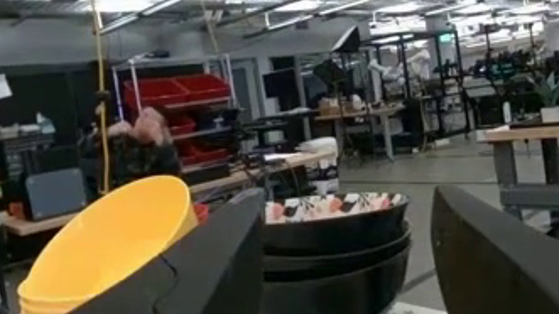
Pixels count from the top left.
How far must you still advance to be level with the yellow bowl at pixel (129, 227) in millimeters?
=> Around 243 mm forward.
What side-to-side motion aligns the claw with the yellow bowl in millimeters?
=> 128 mm left or so.
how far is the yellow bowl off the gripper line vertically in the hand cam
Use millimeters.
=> 157 mm down in the tool frame.
